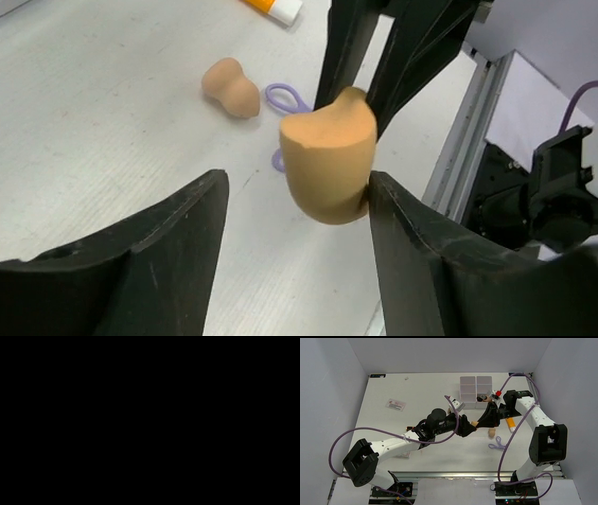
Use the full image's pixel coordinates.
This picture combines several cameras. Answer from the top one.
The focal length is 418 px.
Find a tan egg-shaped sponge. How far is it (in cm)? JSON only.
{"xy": [328, 156], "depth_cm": 12.7}
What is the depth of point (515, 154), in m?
0.52
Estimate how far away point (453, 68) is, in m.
0.54
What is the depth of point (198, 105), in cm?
36.5
